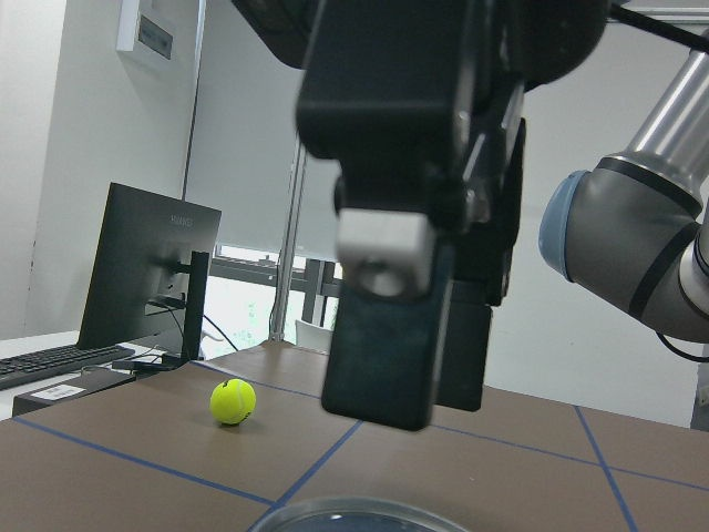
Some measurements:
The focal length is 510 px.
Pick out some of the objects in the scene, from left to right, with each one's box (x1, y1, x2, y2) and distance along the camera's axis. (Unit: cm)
- black keyboard: [0, 345, 134, 389], 118.8 cm
- black box: [12, 369, 135, 417], 98.7 cm
- black computer monitor: [76, 183, 220, 364], 110.5 cm
- yellow tennis ball: [209, 379, 256, 424], 76.3 cm

